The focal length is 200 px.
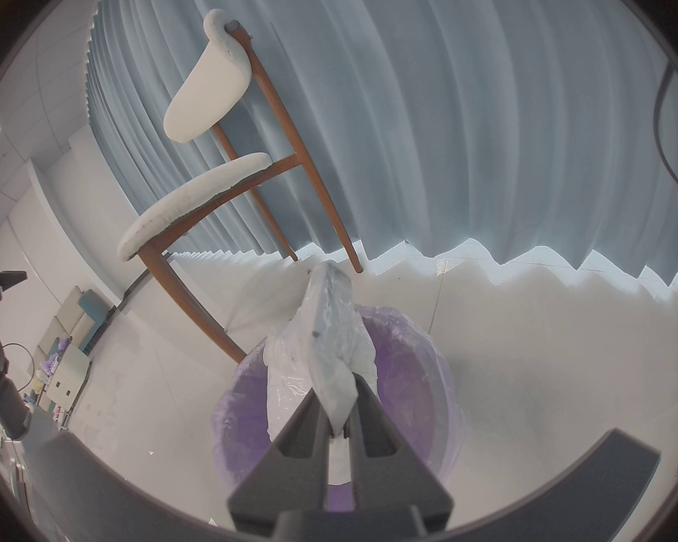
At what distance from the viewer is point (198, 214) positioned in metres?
0.326

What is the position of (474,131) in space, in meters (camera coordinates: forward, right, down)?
(0.323, 0.288, -0.303)

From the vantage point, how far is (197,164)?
660 millimetres

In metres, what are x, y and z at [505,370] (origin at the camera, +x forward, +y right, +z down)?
(0.278, 0.314, 0.184)

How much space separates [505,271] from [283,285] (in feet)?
2.490

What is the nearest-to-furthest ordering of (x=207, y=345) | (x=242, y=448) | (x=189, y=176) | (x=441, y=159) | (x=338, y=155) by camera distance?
(x=242, y=448), (x=441, y=159), (x=338, y=155), (x=207, y=345), (x=189, y=176)

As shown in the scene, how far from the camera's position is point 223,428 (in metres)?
0.156

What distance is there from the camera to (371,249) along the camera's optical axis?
635 mm

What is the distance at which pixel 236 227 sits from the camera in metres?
0.951

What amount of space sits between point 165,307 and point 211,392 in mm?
1139

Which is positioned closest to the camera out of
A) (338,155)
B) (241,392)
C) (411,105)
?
(241,392)

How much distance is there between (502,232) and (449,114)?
28.5cm

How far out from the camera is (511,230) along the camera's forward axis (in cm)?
35.5

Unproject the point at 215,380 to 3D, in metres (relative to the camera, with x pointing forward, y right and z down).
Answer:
(0.517, -0.397, 0.344)

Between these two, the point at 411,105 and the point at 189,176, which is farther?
the point at 189,176

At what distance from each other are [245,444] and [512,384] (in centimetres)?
42.9

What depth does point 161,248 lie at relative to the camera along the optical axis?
0.823 feet

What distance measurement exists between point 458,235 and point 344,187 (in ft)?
1.140

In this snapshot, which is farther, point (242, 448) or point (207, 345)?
point (207, 345)

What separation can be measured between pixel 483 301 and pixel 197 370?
0.928m

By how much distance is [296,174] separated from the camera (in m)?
0.581

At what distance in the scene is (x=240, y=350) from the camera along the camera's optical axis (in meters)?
0.377

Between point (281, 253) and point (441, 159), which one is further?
point (281, 253)
